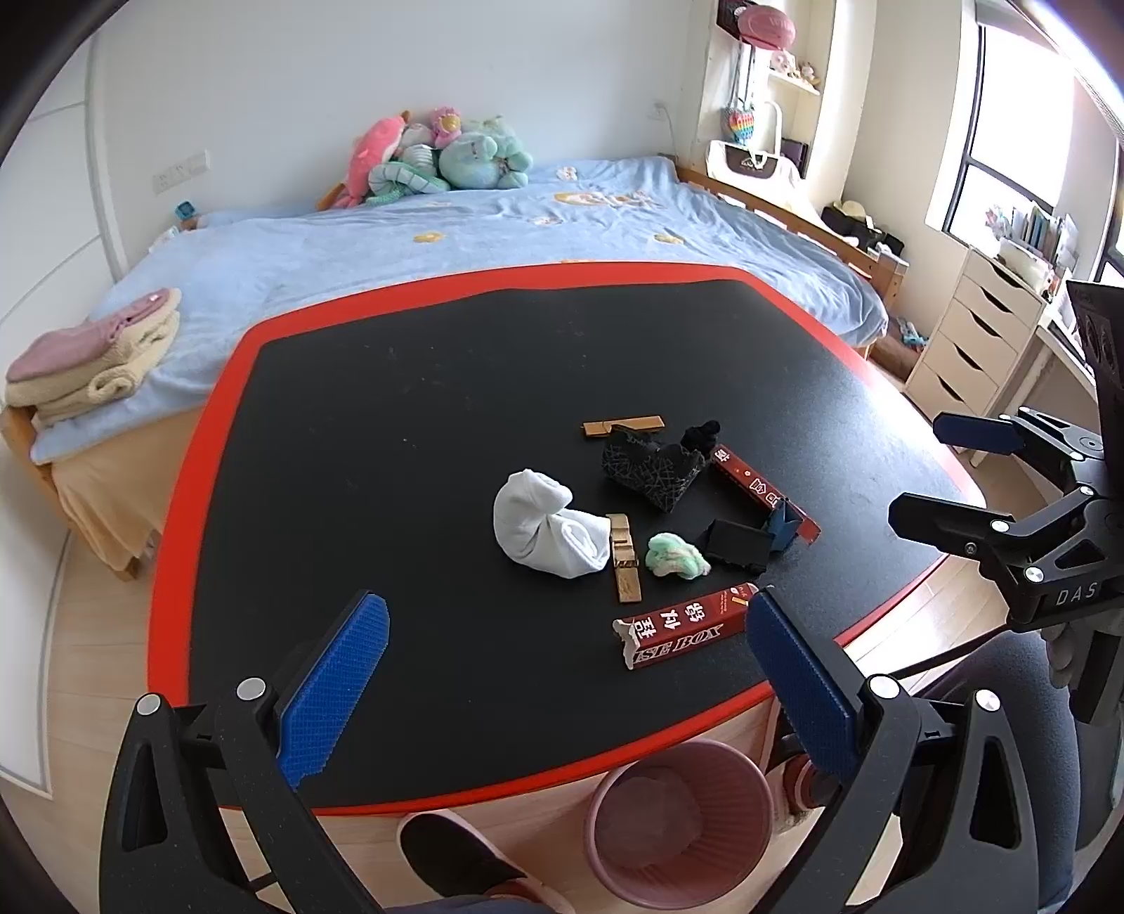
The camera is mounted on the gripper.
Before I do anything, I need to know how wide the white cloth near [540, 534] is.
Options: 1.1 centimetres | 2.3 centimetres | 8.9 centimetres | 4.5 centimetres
4.5 centimetres
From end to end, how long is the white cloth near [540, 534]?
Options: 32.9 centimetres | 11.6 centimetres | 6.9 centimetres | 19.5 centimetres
6.9 centimetres
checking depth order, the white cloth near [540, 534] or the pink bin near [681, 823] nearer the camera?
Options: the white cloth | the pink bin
the white cloth
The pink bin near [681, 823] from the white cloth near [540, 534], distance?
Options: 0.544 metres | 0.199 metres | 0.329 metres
0.544 metres
